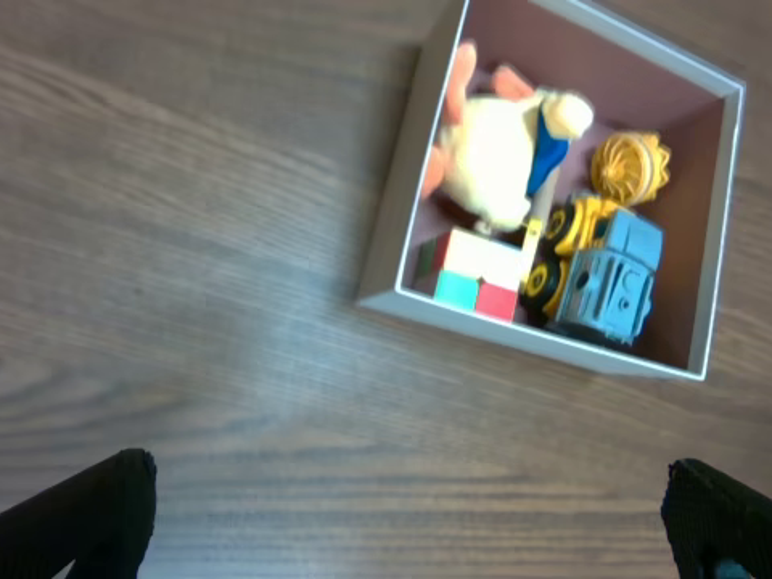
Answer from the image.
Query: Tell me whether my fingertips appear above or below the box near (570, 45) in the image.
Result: In the image, the fingertips are below the box near (570, 45).
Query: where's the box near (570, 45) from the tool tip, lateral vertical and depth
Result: I'd say 0.097 m right, 0.067 m up and 0.287 m forward.
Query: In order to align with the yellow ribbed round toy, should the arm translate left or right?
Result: The yellow ribbed round toy? right.
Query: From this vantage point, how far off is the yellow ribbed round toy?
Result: I'd estimate 0.354 m.
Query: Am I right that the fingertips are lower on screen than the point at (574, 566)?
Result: No.
